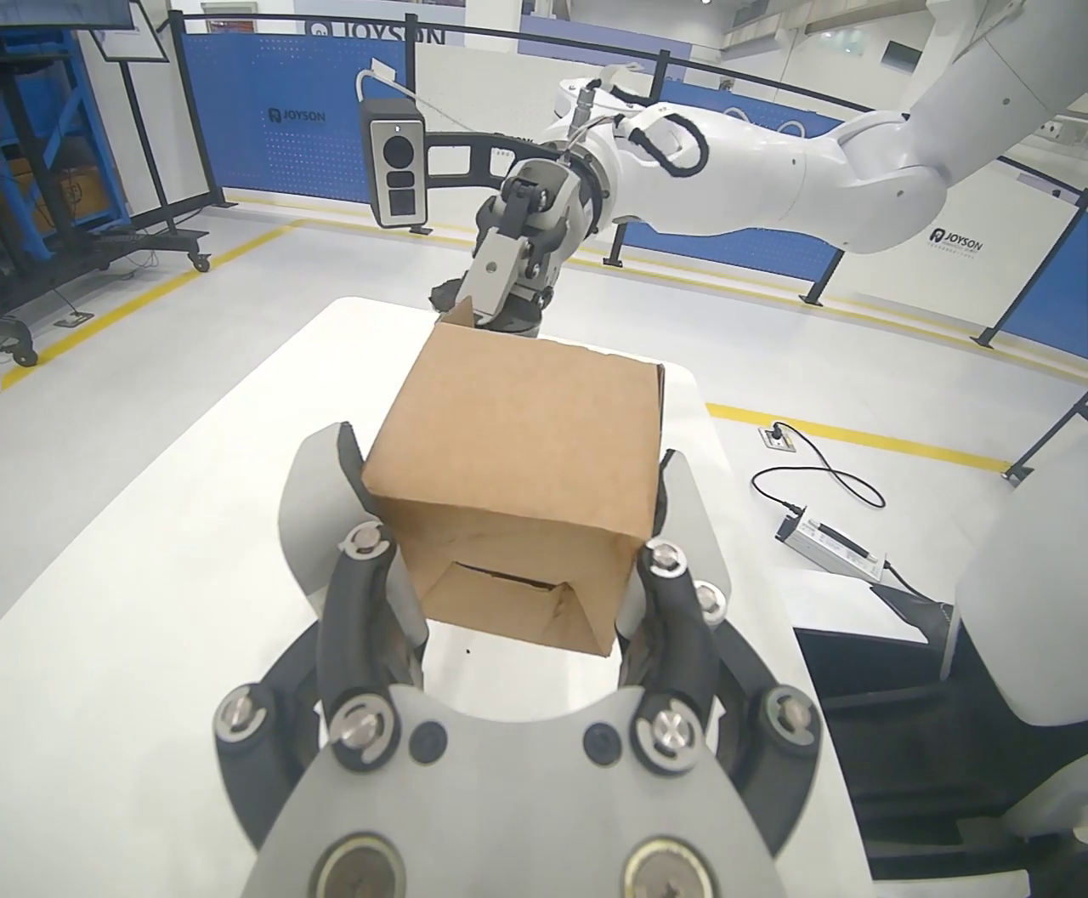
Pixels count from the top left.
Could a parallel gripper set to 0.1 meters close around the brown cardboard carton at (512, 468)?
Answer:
yes
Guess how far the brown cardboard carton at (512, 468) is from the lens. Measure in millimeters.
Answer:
Close to 109 millimeters.
